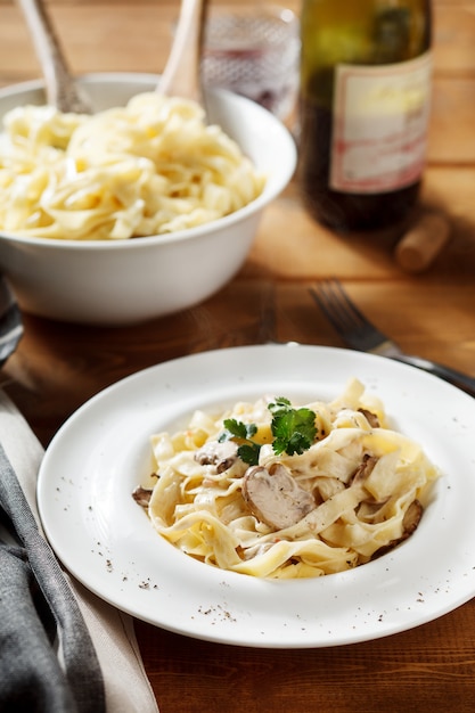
Work out how long the parsley garnish at [281, 428] is. (in centimeters)
Answer:
4.8
How long is the pasta on plate at [288, 489] from one end to the other (centimeters)?
Answer:
15.1
Tell me how far it is between the sliced mushroom at [276, 497] and the wine bottle label at [379, 125]. (in centimeters)
Answer:
37.3
Set the gripper width for the sliced mushroom at [276, 497]: how wide is it (centimeters)?
Answer:
3.5
Distance of the wine bottle label at [379, 125] from the lens (centimeters)?
Answer:
103.8
I want the one farther from the camera, the pasta on plate at [288, 489] or the cork at [423, 243].
Answer:
cork
